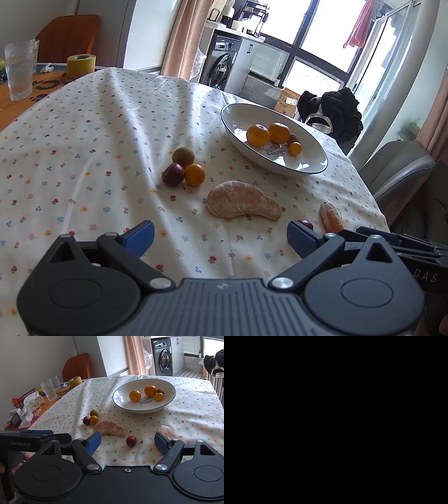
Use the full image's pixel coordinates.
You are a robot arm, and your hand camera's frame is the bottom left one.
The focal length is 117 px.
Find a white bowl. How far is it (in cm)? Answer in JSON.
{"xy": [122, 402], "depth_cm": 38.7}
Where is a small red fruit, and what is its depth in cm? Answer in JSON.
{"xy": [131, 441], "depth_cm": 24.6}
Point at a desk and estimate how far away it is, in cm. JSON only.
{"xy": [194, 412], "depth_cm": 29.8}
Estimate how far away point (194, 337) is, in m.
2.03
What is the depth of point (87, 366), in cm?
114.7
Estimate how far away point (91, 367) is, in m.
1.27
